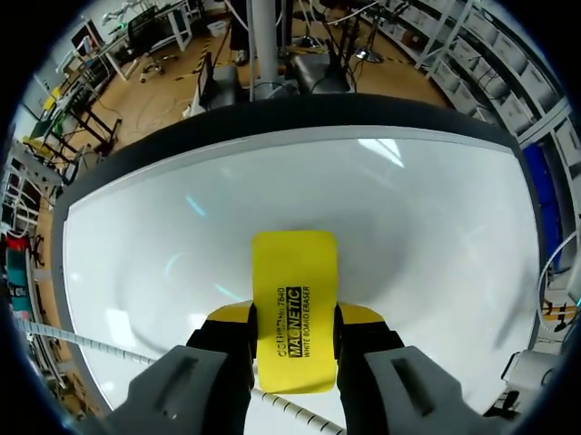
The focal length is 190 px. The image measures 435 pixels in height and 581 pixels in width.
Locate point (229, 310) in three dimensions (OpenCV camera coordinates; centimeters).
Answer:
(-3.4, 4.5, 8.7)

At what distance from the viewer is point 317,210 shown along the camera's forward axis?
14.0cm

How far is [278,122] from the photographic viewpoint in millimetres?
160

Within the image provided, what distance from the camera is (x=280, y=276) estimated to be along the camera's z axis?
0.096 metres

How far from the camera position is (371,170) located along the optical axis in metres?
0.149

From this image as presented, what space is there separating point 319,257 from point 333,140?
10.8 cm

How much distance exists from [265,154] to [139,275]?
0.516 feet

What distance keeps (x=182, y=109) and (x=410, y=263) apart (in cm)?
161.8

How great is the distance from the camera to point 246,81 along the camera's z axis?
1002 mm

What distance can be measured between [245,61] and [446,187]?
5.520 feet

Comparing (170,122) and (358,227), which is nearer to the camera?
(358,227)

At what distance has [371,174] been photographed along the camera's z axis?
148 millimetres

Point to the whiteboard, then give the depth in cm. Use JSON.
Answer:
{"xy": [437, 207], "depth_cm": 14.4}

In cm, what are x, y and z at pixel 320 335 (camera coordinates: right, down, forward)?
(1.3, 6.2, 9.0)

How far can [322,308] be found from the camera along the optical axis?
0.306ft

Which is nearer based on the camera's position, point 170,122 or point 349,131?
point 349,131

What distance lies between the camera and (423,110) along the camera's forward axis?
0.583 ft
